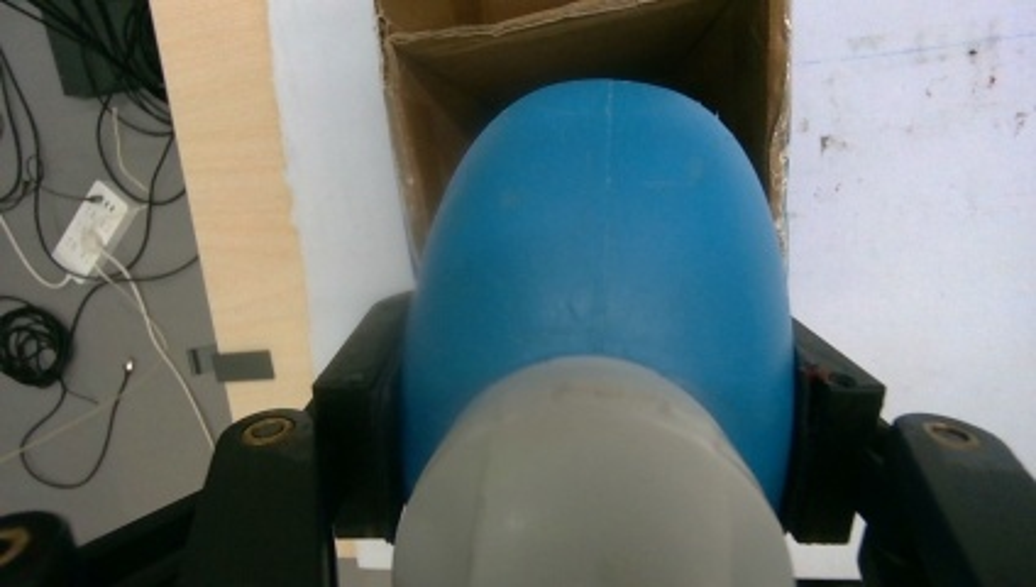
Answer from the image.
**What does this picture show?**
A black robot gripper holds a smooth, rounded blue and grey object near an open cardboard box on a white-covered table.

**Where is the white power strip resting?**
It is on the grey floor, among the cables.

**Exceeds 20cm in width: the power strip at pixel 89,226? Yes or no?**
No.

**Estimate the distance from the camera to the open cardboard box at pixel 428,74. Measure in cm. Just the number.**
15.8

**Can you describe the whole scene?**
A black gripper grasps a rounded plastic object with a blue part and a translucent grey part, in front of an open brown cardboard box. The work surface has a white covering, with a light wooden edge showing on the left. Beyond that edge, black and white cables and a white power strip lie on a grey floor.

